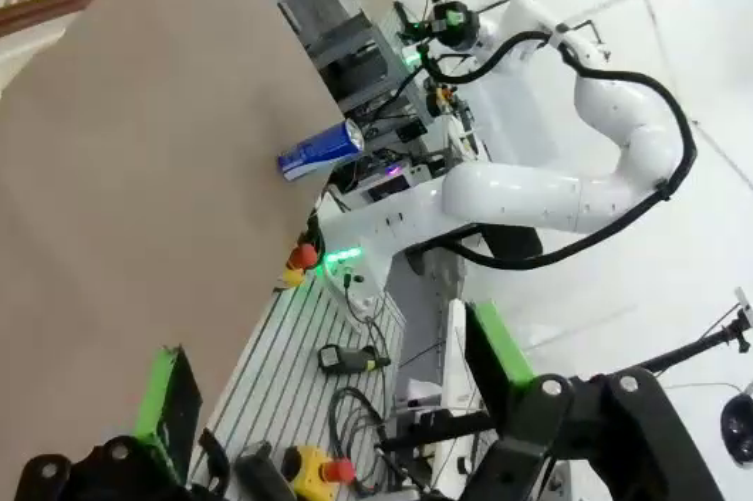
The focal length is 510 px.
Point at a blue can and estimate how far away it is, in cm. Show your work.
Pixel: (341, 139)
Opposite edges: (281, 168), (360, 133)
Span in pixels = √((360 - 281)² + (168 - 133)²) = 86 px
True span ≈ 13.2 cm
Distance from the camera = focal length · true span / span in pixels = 510 · 13.2 / 86 = 78.3 cm
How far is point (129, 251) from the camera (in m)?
0.473
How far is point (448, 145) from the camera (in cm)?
268.2
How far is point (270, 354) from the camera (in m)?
0.782
